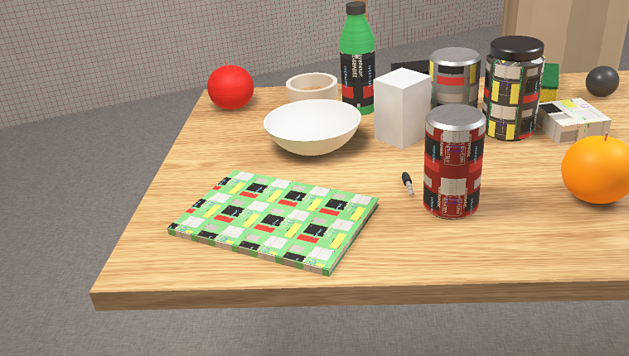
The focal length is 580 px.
Depth of the surface at (84, 277) from the viewer?
I'd estimate 1959 millimetres.
Depth of the surface at (459, 112) from the viewer?
I'd estimate 643 millimetres.
Depth of the bottle seen at (357, 60) from the viewer?
I'd estimate 895 millimetres.
Depth of the bowl seen at (312, 126) from the viewer?
I'd estimate 899 millimetres.
Depth of the jar seen at (513, 87) from the viewer?
I'd estimate 783 millimetres.
